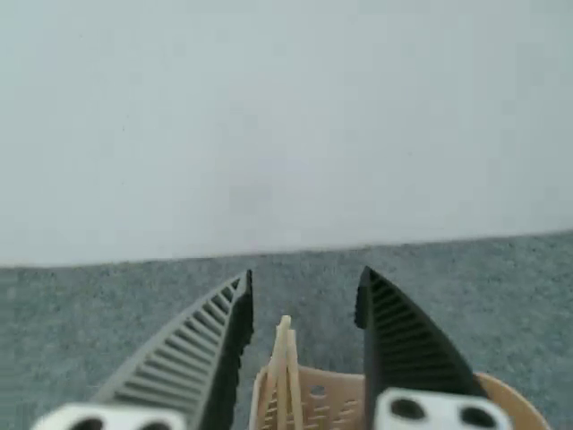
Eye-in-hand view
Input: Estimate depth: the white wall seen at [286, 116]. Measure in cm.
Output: 37.0
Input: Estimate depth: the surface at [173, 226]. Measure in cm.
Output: 42.6
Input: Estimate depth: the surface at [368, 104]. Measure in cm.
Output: 38.4
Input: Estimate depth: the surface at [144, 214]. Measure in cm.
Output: 40.6
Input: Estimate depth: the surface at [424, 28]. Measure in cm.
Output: 34.6
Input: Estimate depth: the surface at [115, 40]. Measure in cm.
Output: 29.4
